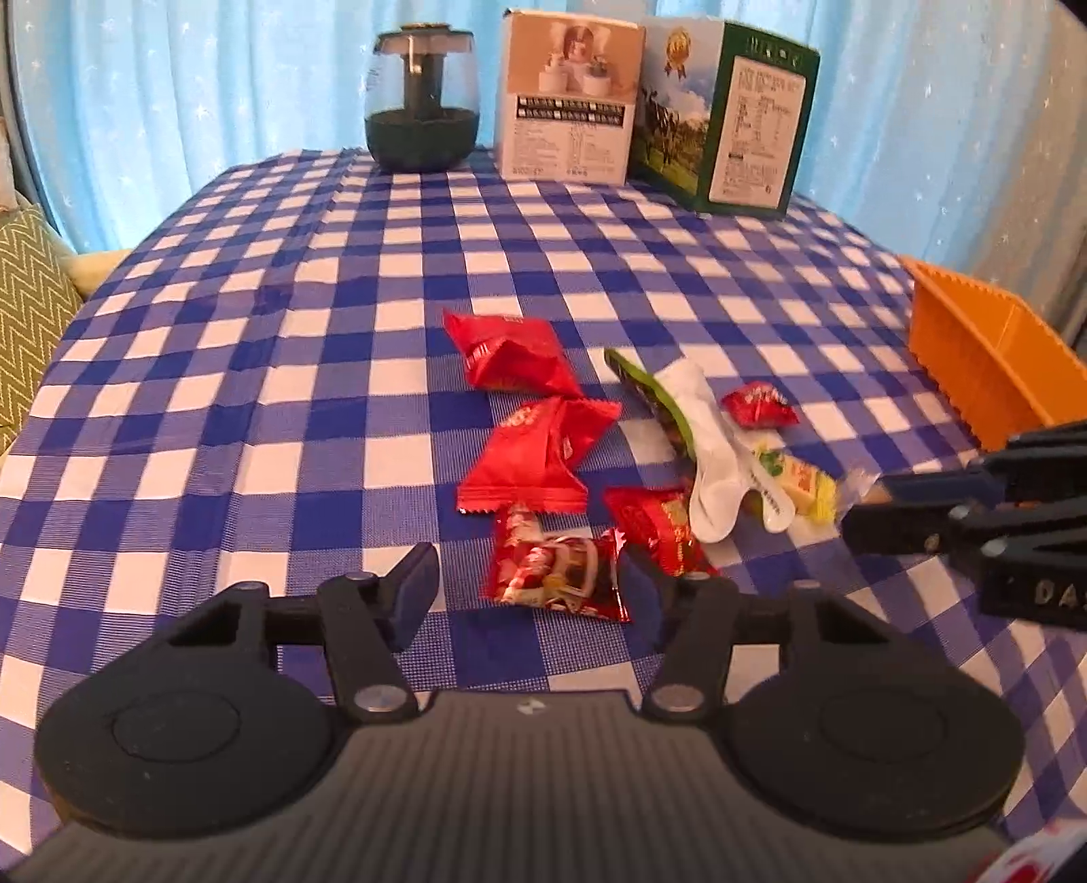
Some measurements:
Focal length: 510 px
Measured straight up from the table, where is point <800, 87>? approx. 6.3 inches
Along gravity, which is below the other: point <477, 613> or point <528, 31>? point <477, 613>
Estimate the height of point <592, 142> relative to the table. approx. 1.7 inches
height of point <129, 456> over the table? approx. 0.0 inches
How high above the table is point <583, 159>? approx. 0.9 inches
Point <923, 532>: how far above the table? approx. 2.3 inches
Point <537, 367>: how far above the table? approx. 0.7 inches
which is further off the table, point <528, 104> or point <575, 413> point <528, 104>
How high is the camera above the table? approx. 6.3 inches
